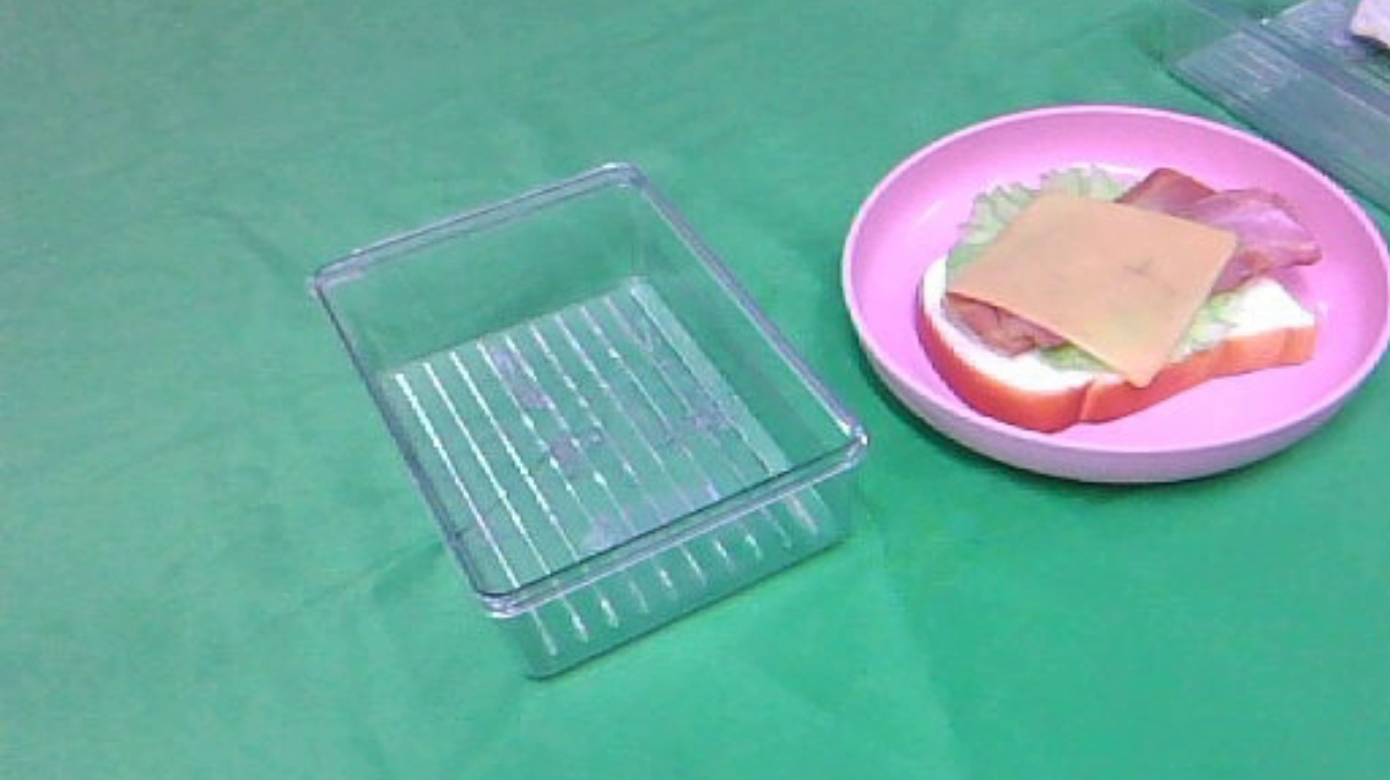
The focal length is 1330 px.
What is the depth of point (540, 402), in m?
0.52
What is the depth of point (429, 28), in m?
0.71
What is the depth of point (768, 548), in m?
0.45
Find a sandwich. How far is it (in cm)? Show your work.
Position in the image: (1093, 293)
Edges: (922, 340), (1308, 232)
Apparent size = sqrt((1308 - 922)**2 + (340 - 232)**2) = 401 px
Real size ~ 15.8 cm
Distance from the camera = focal length * real size / apparent size = 1330 * 15.8 / 401 = 52.4 cm
